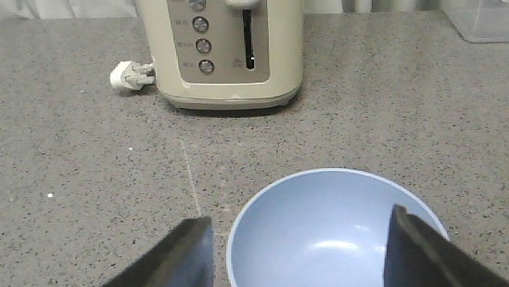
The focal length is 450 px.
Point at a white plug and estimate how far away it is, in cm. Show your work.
Pixel: (131, 75)
Edge pixels: (132, 61), (132, 89)
Size in pixels = 89 - 61 = 28 px
Actual size ~ 2.9 cm
Distance from the camera = focal length * actual size / size in pixels = 450 * 2.9 / 28 = 46.6 cm
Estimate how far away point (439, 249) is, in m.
0.093
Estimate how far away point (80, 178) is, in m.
0.397
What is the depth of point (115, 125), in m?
0.455
